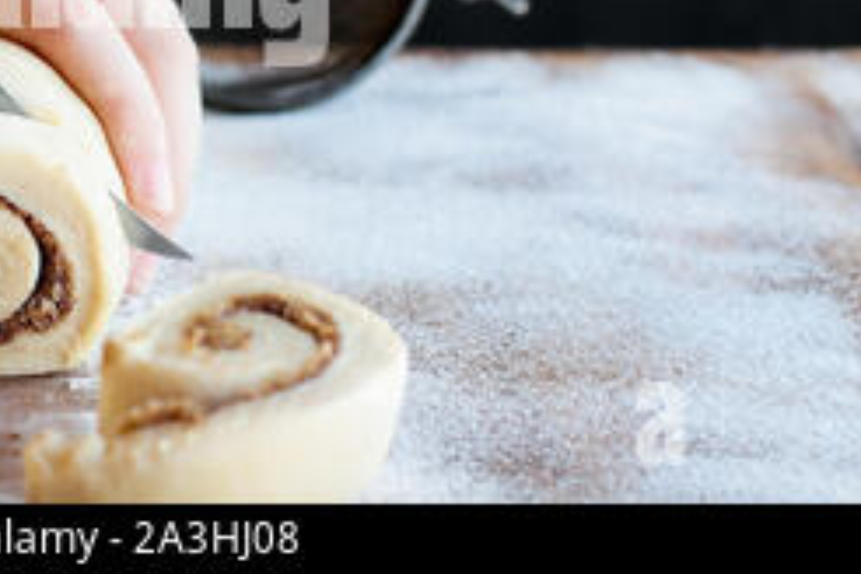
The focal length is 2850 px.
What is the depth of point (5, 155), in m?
0.633
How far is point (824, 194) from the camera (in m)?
0.773
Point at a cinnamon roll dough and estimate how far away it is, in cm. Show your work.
Pixel: (236, 404)
Edge pixels: (26, 460), (404, 355)
Span in the image = √((404 - 26)² + (460 - 355)²) = 392 px
Actual span ≈ 8.0 cm
Distance = focal length · actual span / span in the image = 2850 · 8.0 / 392 = 58.2 cm
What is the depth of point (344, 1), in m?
0.929
